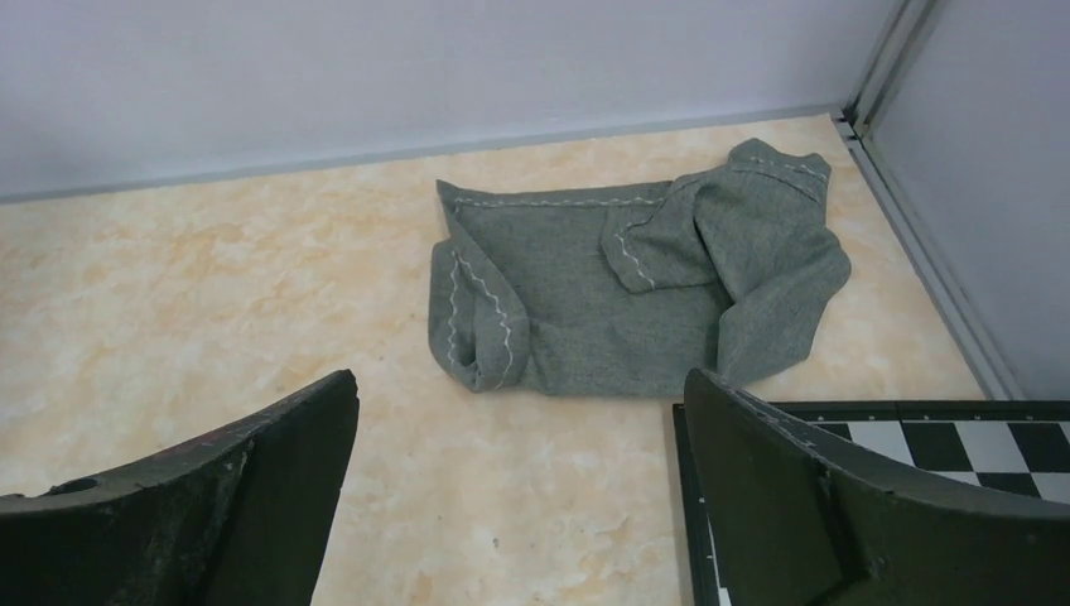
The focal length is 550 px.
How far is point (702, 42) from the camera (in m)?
0.55
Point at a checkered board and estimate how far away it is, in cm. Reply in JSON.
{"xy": [993, 445], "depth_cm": 37.1}
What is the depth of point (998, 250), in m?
0.47
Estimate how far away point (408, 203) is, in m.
0.56
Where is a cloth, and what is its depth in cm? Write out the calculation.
Location: (607, 287)
Endpoints: (430, 306), (842, 250)
Apparent span = √((842 − 430)² + (306 − 250)²) = 416 px
Physical span ≈ 35.0 cm
Depth = focal length × physical span / apparent span = 550 × 35.0 / 416 = 46.3 cm
